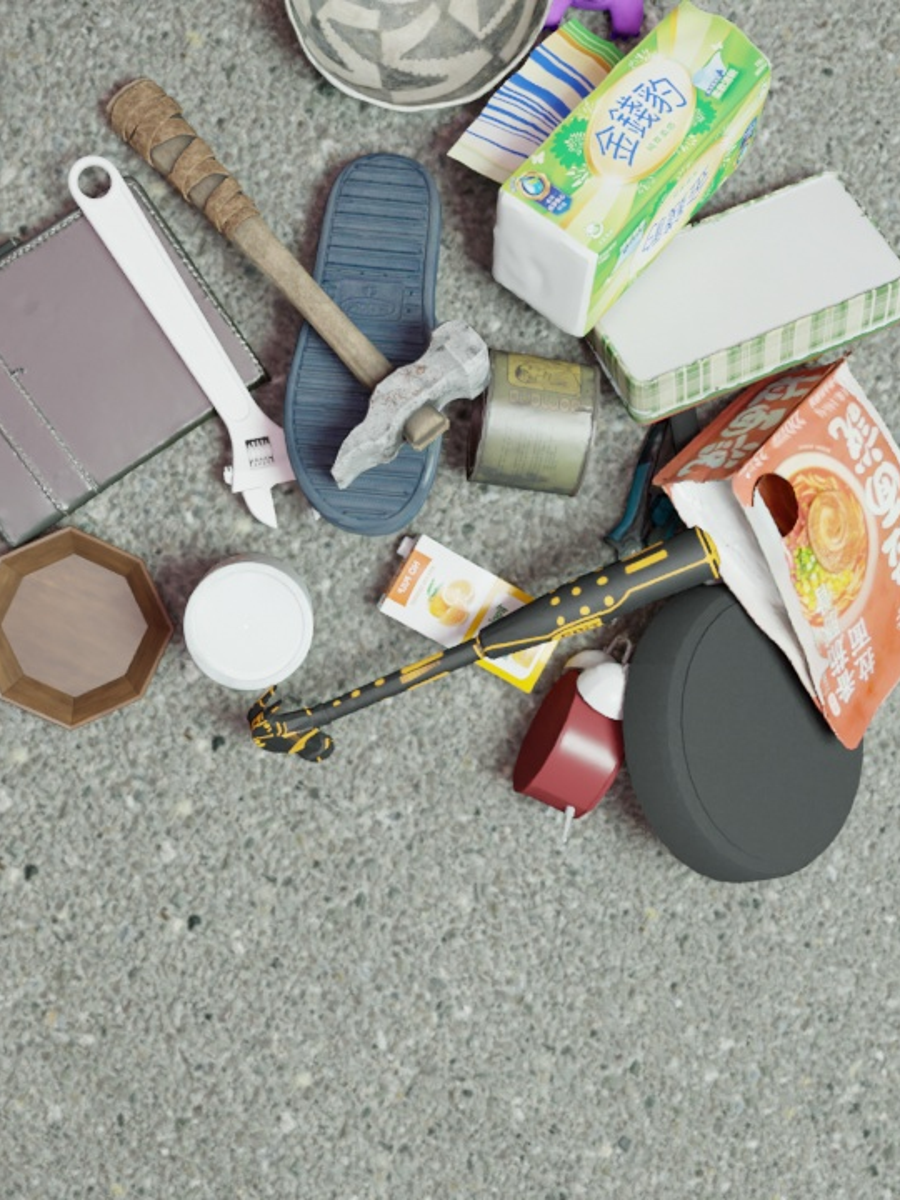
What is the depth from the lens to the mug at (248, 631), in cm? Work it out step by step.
Opposite edges: (248, 555), (248, 691)
Real size across the view ≈ 8.8 cm
Apparent size = 691 - 555 = 136 px
Focal length ≈ 1530 px
Distance = focal length × real size / apparent size = 1530 × 8.8 / 136 = 99.0 cm
